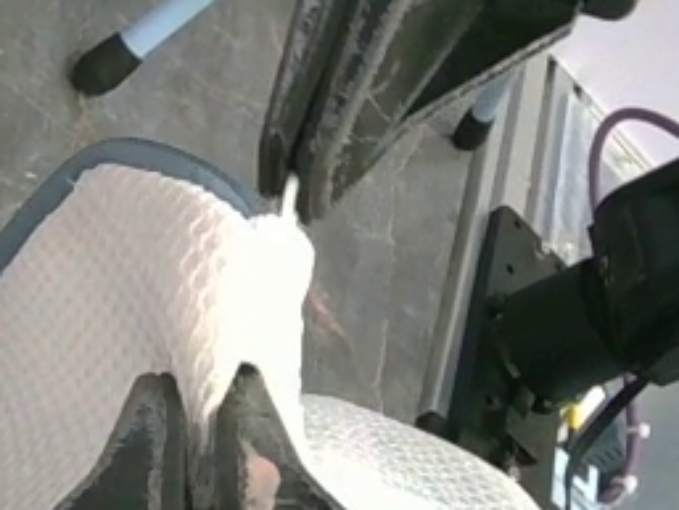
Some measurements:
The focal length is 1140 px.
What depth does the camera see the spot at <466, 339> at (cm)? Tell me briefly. In this image, the depth of the spot at <466, 339> is roughly 60.6cm.
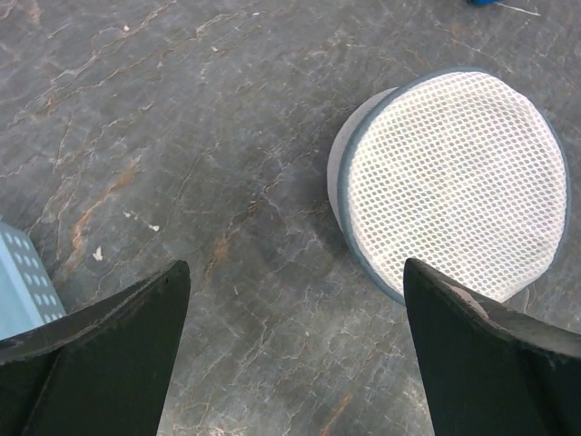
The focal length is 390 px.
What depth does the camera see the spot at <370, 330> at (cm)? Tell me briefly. In this image, the depth of the spot at <370, 330> is roughly 35.2cm.
